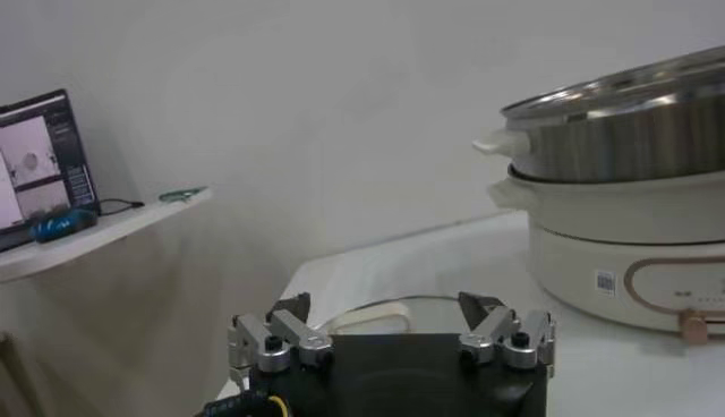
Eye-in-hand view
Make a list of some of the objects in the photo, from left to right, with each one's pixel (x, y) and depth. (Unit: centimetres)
- white wall shelf: [19, 263], 36.6 cm
- laptop: [44, 169], 73.2 cm
- blue computer mouse: [56, 226], 49.5 cm
- white electric cooker: [619, 178], 30.0 cm
- stainless steel steamer pot: [666, 119], 26.7 cm

